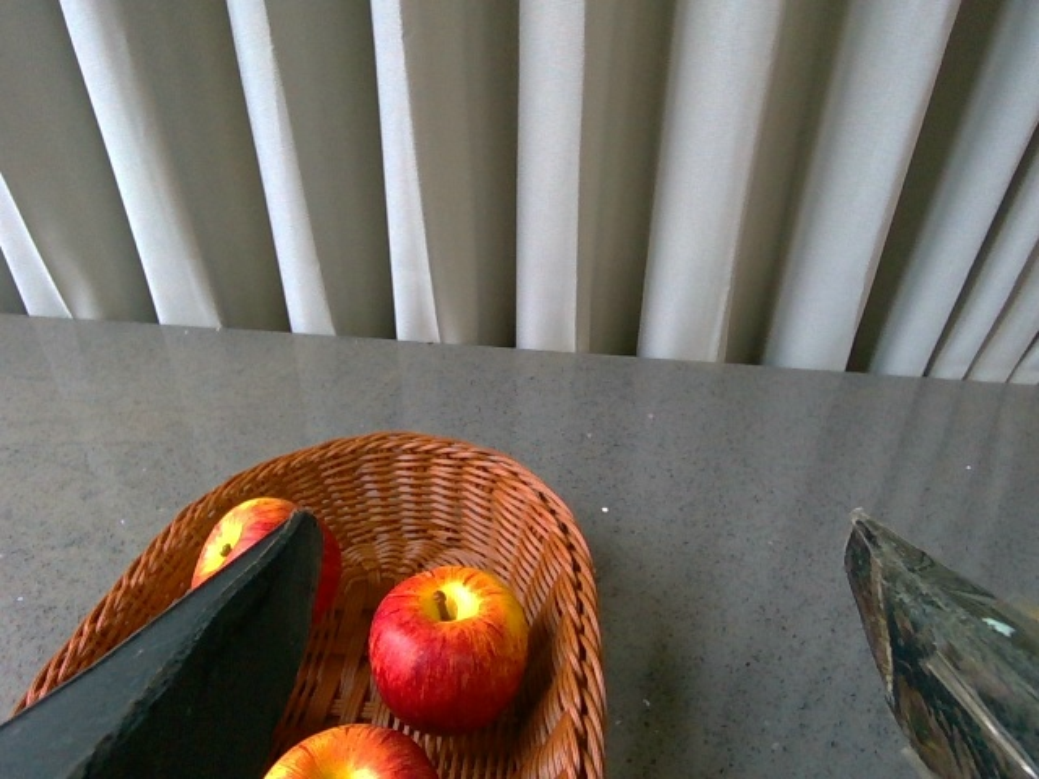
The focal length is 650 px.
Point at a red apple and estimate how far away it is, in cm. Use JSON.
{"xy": [448, 628], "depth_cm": 27.9}
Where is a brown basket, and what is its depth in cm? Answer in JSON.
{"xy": [409, 502], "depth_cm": 43.0}
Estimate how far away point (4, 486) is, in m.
0.500
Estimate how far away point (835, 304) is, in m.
0.635
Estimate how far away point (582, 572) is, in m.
0.323
